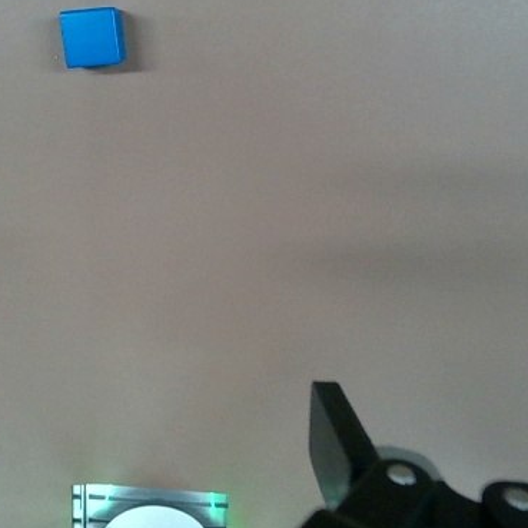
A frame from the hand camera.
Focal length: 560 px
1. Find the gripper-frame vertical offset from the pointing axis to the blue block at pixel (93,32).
6.4 in up
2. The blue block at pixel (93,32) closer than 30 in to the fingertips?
yes
